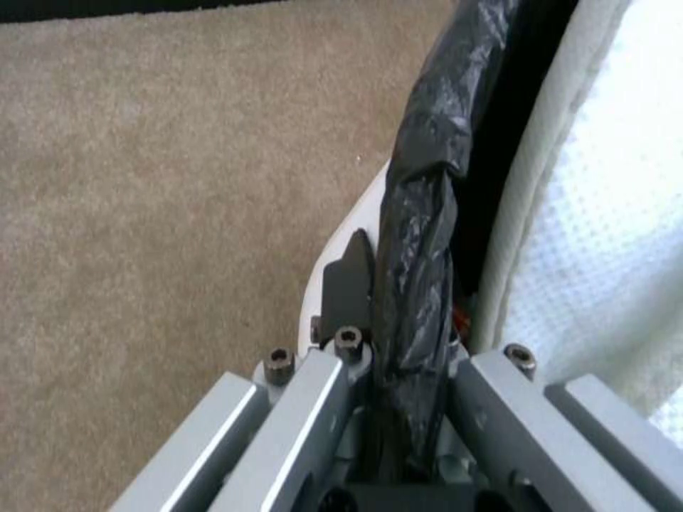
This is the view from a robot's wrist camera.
The glossy black garbage bag located at <420, 235> has a depth from the camera of 92 millimetres.
The point at <90, 205> has a depth from the camera of 477 millimetres.
The point at <94, 131> has a depth from the camera of 528 millimetres.
The point at <121, 223> has a depth from the camera of 454 millimetres.
The point at <52, 37> has a depth from the camera of 535 millimetres.
The point at <85, 409> has a depth from the camera of 377 millimetres.
Looking at the point at <39, 116> and the point at <417, 371>, the one further back is the point at <39, 116>.
